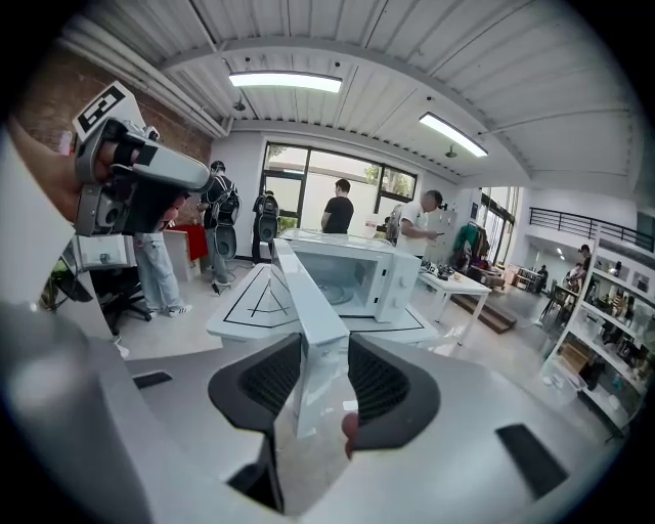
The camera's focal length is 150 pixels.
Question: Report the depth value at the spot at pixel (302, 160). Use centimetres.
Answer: approximately 296.4 cm

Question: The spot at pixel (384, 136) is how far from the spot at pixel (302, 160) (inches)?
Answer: approximately 68.5 in

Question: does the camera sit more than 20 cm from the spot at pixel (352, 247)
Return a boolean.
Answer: true

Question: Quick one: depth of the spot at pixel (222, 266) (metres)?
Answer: approximately 1.893 m

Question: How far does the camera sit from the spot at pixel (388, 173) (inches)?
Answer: approximately 126.6 in

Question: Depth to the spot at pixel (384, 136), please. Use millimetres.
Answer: approximately 2451 mm

